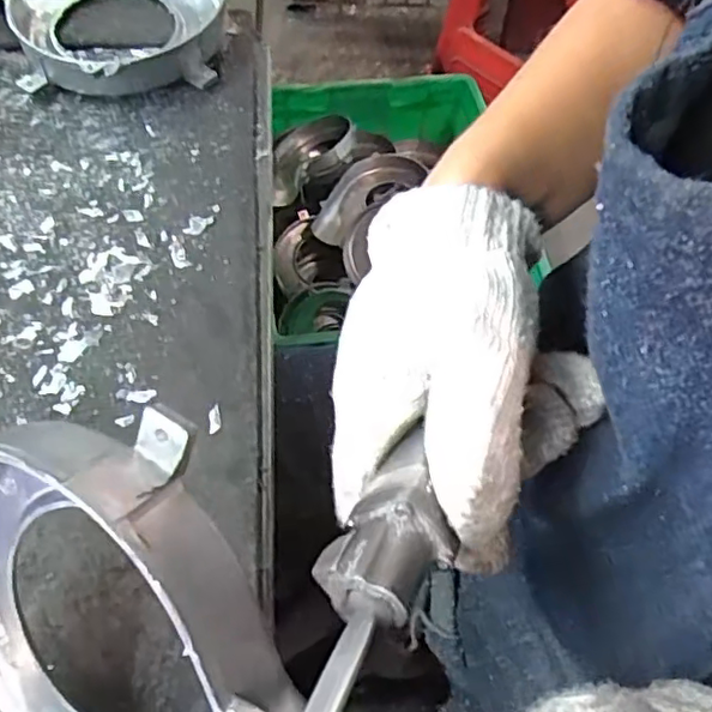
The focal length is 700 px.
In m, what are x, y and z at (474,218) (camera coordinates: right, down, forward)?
(0.042, -0.049, 0.246)

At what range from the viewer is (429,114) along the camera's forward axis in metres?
1.21

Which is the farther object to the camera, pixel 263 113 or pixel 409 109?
pixel 409 109

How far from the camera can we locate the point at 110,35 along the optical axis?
0.47 metres

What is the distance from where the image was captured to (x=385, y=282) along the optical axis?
0.867 ft

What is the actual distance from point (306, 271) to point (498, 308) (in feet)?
3.15

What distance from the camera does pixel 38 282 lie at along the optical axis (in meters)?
0.37

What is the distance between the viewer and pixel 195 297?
366mm

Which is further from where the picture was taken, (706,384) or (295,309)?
(295,309)

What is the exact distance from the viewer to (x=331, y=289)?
1.04m

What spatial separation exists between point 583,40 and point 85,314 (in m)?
0.27

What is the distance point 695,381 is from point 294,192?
946mm

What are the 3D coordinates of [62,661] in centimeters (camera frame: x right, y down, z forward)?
(-11.3, 11.7, 27.4)

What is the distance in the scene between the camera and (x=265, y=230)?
15.61 inches

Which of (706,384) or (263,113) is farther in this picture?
(263,113)

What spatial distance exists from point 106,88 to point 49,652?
32.2 cm

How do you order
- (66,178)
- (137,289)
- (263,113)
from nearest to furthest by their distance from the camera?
(137,289)
(66,178)
(263,113)

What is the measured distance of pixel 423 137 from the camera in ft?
4.08

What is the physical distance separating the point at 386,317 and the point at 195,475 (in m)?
0.12

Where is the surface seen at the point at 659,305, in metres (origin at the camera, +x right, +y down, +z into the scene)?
(0.075, -0.013, 0.175)

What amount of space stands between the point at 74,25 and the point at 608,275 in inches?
16.78

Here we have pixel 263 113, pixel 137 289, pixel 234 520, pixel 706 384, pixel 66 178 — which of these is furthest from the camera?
pixel 263 113

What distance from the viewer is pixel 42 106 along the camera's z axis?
1.426ft
